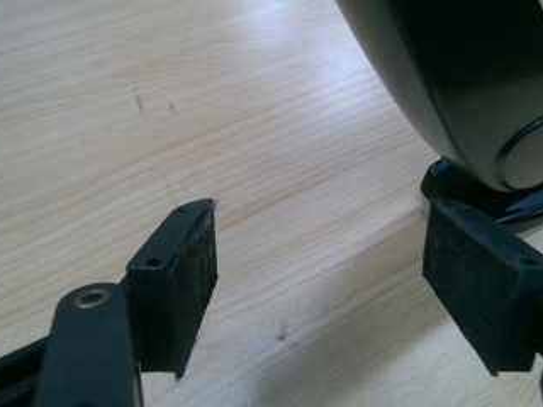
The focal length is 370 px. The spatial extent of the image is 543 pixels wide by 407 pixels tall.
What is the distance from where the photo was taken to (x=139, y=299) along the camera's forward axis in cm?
7.3

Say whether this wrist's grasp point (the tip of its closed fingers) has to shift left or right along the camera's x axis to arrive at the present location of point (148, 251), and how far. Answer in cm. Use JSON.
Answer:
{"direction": "left", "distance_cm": 3.9}

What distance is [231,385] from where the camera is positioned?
151 millimetres

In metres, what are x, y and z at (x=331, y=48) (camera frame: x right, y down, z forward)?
(0.049, -0.125, 0.295)

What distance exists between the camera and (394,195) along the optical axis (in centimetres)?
20.0

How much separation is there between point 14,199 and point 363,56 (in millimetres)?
260

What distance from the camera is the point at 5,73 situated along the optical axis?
0.316 metres

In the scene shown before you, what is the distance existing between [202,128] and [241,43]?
0.107 m

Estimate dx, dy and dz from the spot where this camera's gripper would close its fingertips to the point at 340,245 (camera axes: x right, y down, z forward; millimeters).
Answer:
(22, 14, 72)

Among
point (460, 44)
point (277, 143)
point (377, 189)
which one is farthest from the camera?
point (277, 143)

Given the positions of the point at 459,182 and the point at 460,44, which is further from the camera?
the point at 459,182

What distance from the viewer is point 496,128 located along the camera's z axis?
0.349ft

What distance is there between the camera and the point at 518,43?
85mm

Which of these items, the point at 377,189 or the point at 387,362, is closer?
the point at 387,362

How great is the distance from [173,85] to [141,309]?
0.243 meters

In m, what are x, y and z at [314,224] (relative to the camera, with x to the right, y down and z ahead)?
(0.023, 0.011, 0.194)

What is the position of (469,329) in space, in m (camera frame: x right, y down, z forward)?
(0.045, 0.029, 0.083)

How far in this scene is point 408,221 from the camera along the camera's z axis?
19.0cm

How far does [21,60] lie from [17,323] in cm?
25.5

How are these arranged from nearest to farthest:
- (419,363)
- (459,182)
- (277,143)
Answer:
(419,363), (459,182), (277,143)

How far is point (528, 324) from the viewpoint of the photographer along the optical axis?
69 millimetres

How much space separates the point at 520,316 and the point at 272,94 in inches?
8.90

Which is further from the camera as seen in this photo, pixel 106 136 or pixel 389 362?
pixel 106 136

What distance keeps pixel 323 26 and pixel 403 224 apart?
21.0 centimetres

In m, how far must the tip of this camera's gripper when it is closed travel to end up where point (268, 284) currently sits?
0.072

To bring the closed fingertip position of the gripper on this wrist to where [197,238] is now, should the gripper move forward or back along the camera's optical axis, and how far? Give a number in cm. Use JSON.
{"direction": "back", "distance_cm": 2.4}

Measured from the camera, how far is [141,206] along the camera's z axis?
0.214 m
